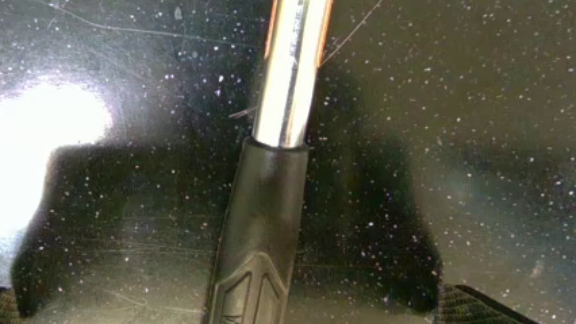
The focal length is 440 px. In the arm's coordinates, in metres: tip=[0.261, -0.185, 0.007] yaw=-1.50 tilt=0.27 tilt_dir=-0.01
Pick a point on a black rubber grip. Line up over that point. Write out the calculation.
Black rubber grip: at (265, 222)
Where the gripper would land: (229, 293)
Gap right in the picture ≈ 0.007 m
Gap up in the picture ≈ 0.022 m
Picture right, in the arm's axes = (cos(yaw), sin(yaw)) = (cos(-1.50), sin(-1.50)) = (0.071, -0.997)
Picture up, in the arm's axes = (-sin(yaw), cos(yaw)) = (0.997, 0.071)
Move = gap right * picture right + gap up * picture up = 0.007 * (0.071, -0.997) + 0.022 * (0.997, 0.071) = (0.022, -0.005) m
New position = tip + move = (0.261, -0.185) + (0.022, -0.005) = (0.283, -0.190) m
Length of the move = sqrt(0.022^2 + (-0.005)^2) = 0.023 m
Lined up already (within 0.02 m)? 0.023 >= 0.02, so no
